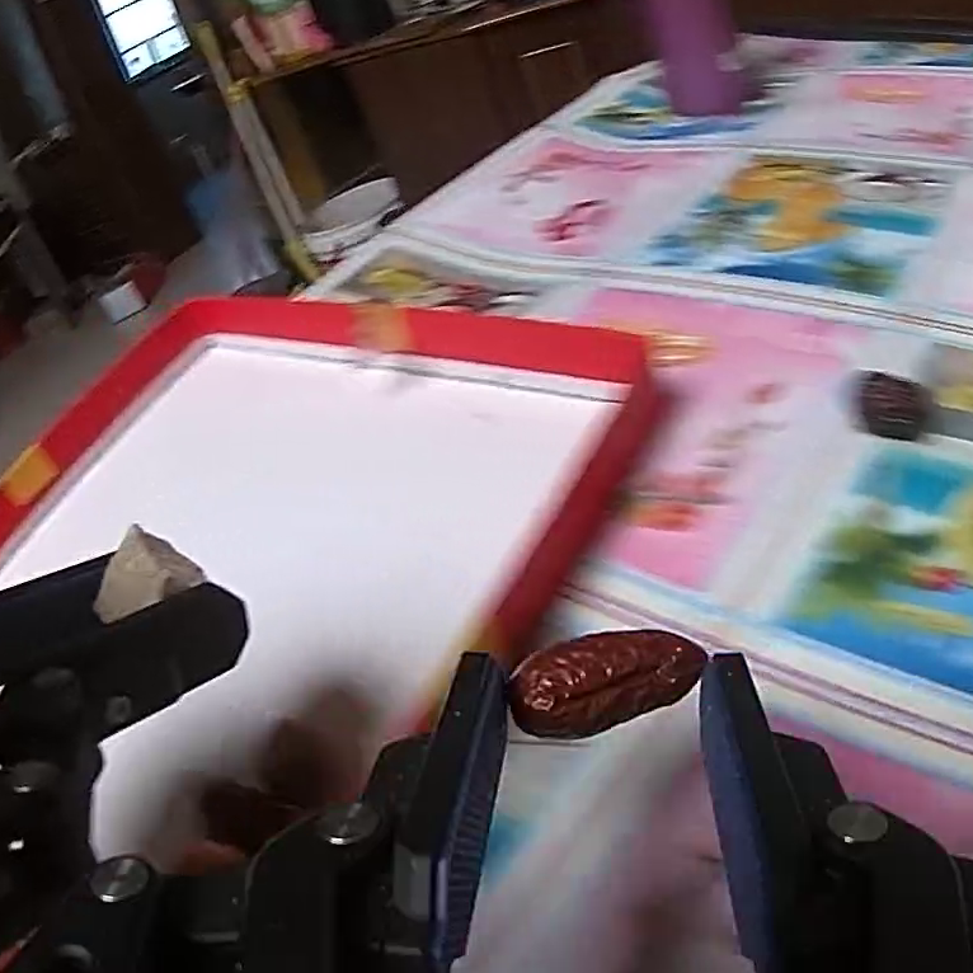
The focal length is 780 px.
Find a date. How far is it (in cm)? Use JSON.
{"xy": [593, 682], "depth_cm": 12.0}
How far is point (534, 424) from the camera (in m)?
0.267
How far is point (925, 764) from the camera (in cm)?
15.2
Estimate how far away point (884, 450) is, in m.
0.224
